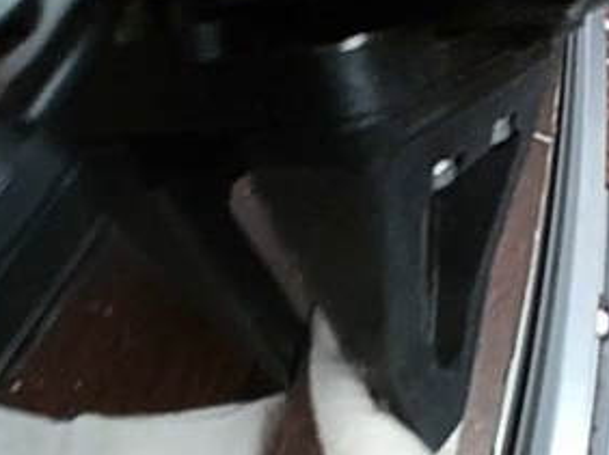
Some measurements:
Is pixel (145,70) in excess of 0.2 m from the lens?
no

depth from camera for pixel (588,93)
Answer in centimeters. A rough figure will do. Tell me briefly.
The z-distance from the camera to pixel (588,93) is 28 cm.

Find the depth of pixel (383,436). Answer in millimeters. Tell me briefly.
From where the picture was taken, pixel (383,436) is about 123 mm away.

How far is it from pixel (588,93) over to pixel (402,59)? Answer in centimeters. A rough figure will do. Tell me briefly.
The direct distance between pixel (588,93) and pixel (402,59) works out to 22 cm.

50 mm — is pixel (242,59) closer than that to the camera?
no

